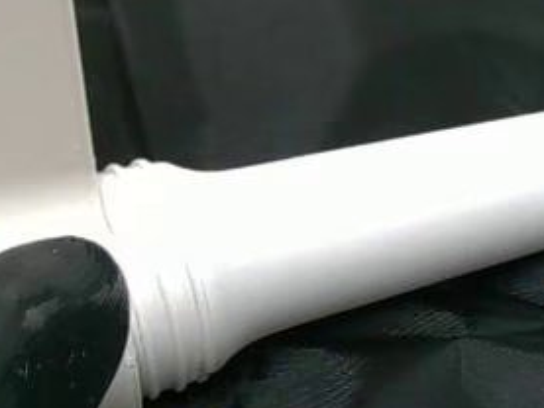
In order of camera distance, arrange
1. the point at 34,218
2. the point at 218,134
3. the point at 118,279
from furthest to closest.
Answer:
the point at 218,134 → the point at 34,218 → the point at 118,279

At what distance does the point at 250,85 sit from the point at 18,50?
0.115 meters

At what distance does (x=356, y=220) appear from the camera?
0.143m

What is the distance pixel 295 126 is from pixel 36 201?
0.303ft

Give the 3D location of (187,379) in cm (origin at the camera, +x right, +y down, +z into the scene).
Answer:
(-1.4, 3.0, 13.6)

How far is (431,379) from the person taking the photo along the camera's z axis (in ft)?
0.464

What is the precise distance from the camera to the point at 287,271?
0.453 feet

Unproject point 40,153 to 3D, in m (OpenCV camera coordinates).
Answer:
(-0.037, -0.008, 0.128)

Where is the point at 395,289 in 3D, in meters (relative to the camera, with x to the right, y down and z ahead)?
(0.024, 0.016, 0.151)

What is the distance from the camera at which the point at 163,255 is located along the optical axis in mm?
131

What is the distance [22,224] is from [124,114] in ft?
0.314

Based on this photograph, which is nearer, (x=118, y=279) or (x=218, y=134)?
(x=118, y=279)

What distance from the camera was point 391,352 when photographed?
147 mm

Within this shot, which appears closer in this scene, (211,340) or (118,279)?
(118,279)

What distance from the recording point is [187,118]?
0.714ft

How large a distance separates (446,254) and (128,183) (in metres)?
0.061

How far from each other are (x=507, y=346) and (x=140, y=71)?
142 millimetres

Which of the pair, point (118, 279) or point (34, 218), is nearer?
point (118, 279)

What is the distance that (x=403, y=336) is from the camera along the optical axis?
15.0cm

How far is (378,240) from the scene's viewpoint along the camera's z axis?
144 millimetres

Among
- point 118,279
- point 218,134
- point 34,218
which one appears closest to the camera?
point 118,279

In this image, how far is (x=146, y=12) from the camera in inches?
10.78

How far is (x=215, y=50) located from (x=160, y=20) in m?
0.030
